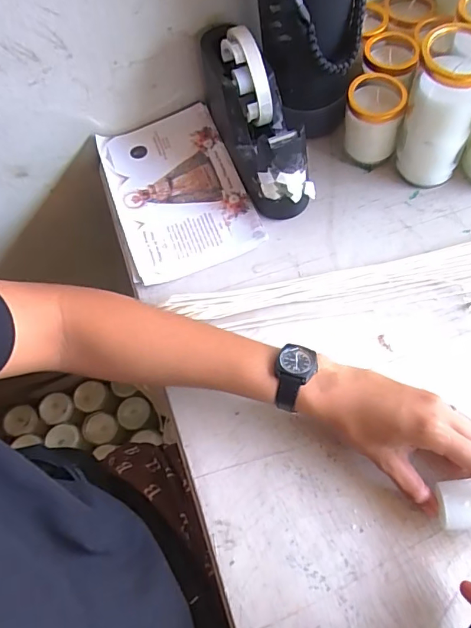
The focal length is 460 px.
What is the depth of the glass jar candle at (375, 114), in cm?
49.9
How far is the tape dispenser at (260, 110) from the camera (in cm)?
46.5
